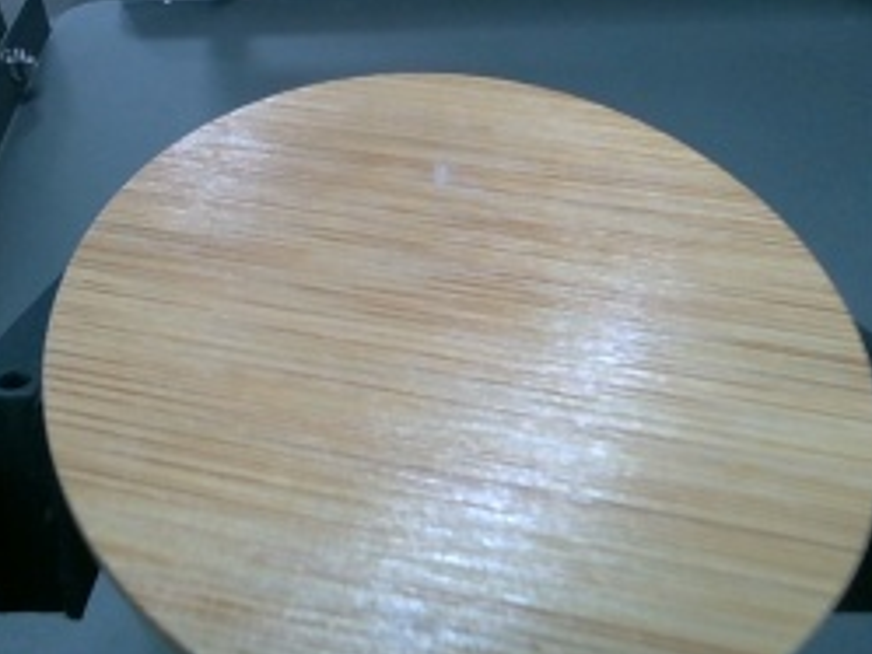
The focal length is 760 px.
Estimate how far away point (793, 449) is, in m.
0.061
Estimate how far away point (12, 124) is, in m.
0.226
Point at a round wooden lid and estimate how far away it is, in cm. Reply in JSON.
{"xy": [464, 403], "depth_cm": 6.5}
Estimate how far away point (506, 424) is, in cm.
6.3
